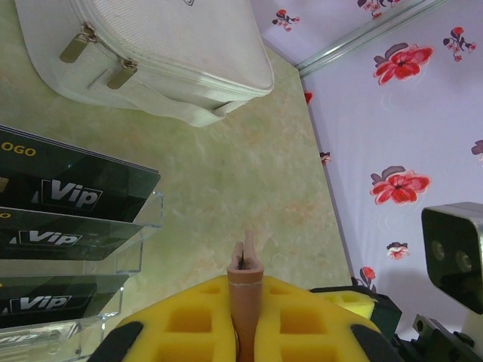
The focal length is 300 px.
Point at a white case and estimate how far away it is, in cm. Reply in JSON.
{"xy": [189, 60], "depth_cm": 26.5}
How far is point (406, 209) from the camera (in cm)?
63.6
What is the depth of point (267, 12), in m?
0.59
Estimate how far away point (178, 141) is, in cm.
35.6
